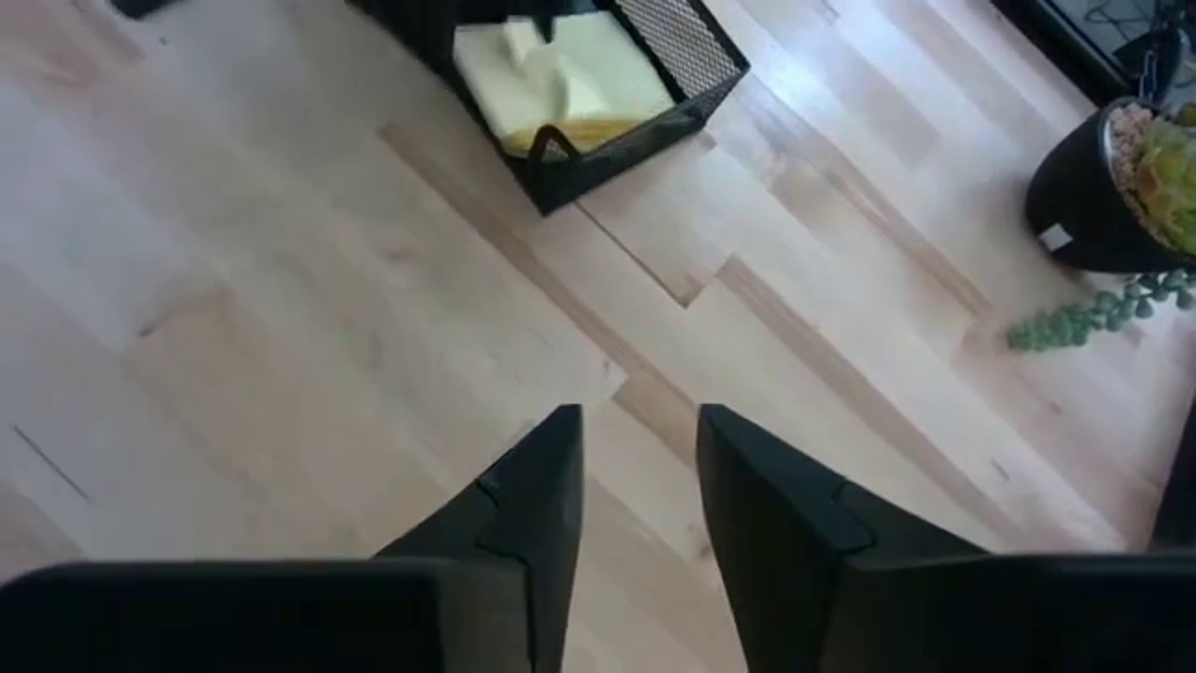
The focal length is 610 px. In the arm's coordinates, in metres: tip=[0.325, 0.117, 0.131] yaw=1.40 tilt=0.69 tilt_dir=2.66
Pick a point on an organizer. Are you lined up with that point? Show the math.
Organizer: at (696, 57)
Going straight down, the gripper lands at: (533, 482)
Offset right in the image ≈ 0.070 m
Offset up in the image ≈ 0.202 m
Image right, in the arm's axes = (cos(yaw), sin(yaw)) = (cos(1.40), sin(1.40)) = (0.170, 0.985)
Image up, in the arm's axes = (-sin(yaw), cos(yaw)) = (-0.985, 0.170)
Move = offset right × image right + offset up × image up = 0.070 × (0.170, 0.985) + 0.202 × (-0.985, 0.170) = (-0.187, 0.103) m
Goal = tip + move = (0.325, 0.117) + (-0.187, 0.103) = (0.138, 0.220) m
Distance to move = √((-0.187)² + 0.103²) = 0.213 m
Lined up (within 0.02 m)? 0.213 ≥ 0.02, so no
